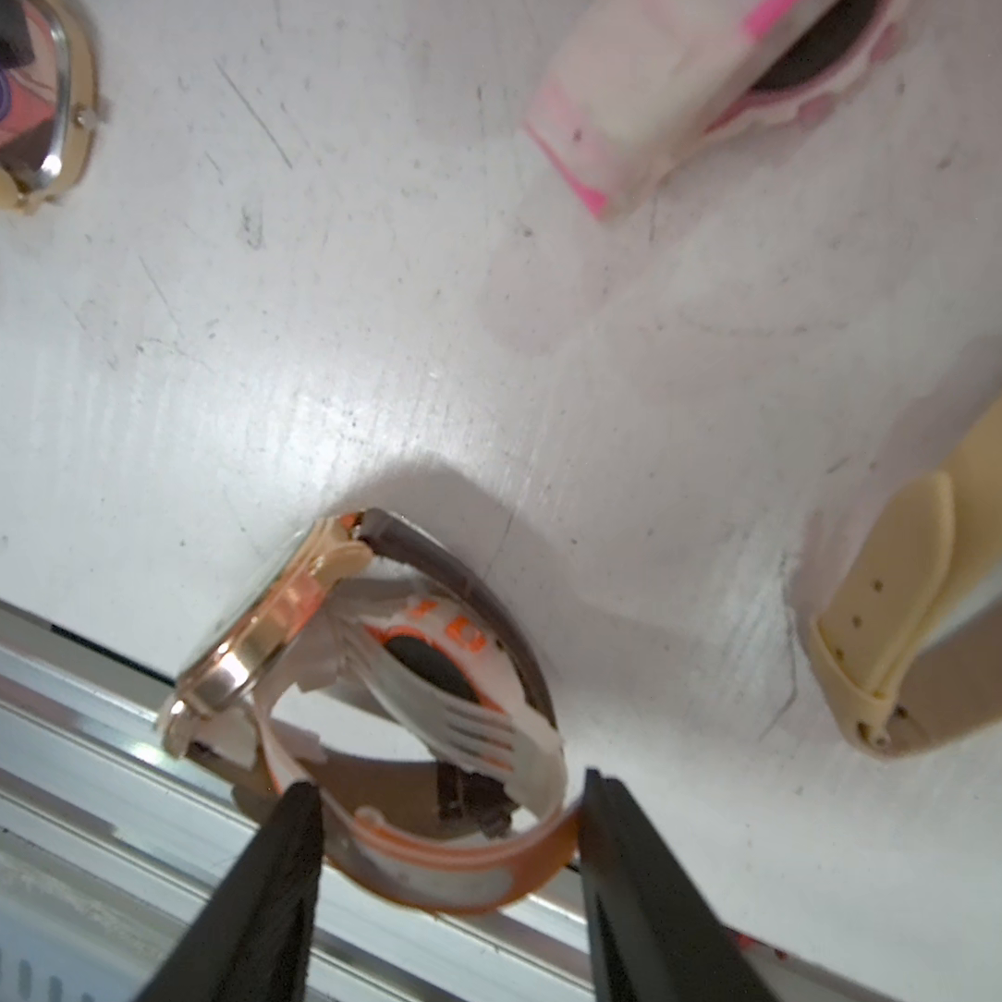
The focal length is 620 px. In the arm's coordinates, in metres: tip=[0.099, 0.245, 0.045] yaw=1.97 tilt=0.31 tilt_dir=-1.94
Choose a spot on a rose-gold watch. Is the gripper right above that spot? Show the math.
Rose-gold watch: at (274, 636)
Spot straight below the gripper: (486, 745)
Error right in the picture ~ -0.037 m
Error up in the picture ~ 0.017 m
Picture right, in the arm's axes = (cos(yaw), sin(yaw)) = (cos(1.97), sin(1.97)) = (-0.389, 0.921)
Picture up, in the arm's axes = (-sin(yaw), cos(yaw)) = (-0.921, -0.389)
Move = error right * picture right + error up * picture up = -0.037 * (-0.389, 0.921) + 0.017 * (-0.921, -0.389) = (-0.001, -0.041) m
Goal = tip + move = (0.099, 0.245) + (-0.001, -0.041) = (0.098, 0.204) m
Length of the move = sqrt((-0.001)**2 + (-0.041)**2) = 0.041 m
Lined up (within 0.02 m)? 0.041 >= 0.02, so no
